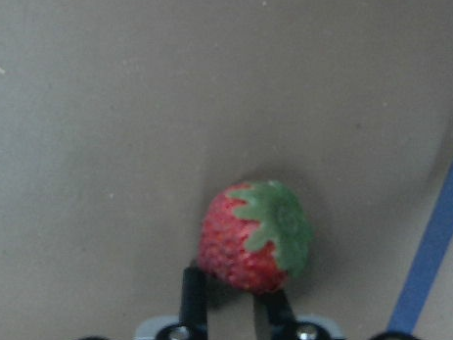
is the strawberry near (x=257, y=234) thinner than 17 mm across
no
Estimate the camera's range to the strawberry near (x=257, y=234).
approximately 131 mm
